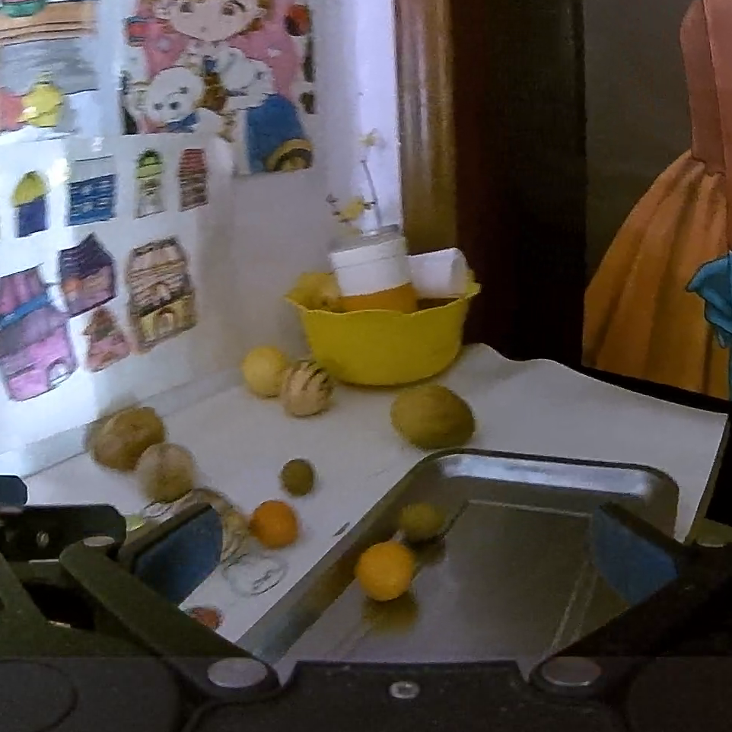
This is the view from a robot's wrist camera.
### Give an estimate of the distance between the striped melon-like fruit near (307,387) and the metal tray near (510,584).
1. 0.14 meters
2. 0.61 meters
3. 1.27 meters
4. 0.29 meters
4

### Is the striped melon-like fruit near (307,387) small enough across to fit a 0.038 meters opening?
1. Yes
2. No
2

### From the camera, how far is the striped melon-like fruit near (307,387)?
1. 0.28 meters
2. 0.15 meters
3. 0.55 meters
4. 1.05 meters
3

